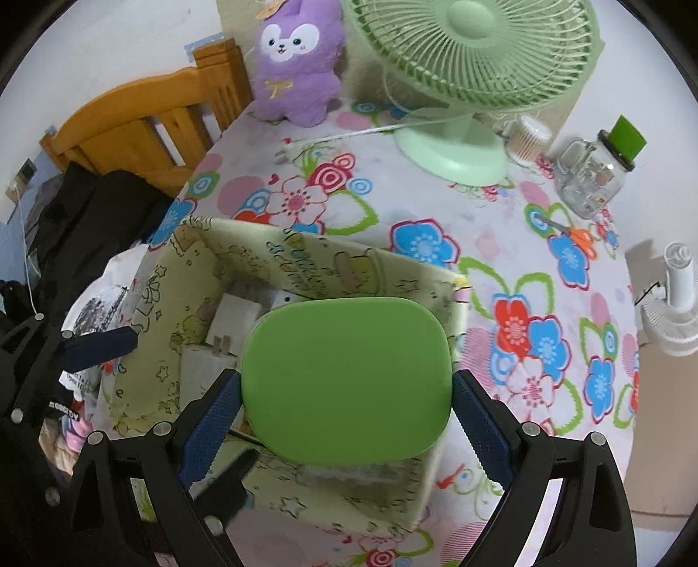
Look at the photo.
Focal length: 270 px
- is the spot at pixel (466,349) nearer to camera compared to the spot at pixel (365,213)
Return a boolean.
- True
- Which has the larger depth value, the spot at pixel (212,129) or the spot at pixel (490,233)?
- The spot at pixel (212,129) is further.
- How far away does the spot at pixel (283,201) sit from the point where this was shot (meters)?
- Close to 0.285 meters.
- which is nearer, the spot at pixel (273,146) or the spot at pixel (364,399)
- The spot at pixel (364,399) is nearer the lens.
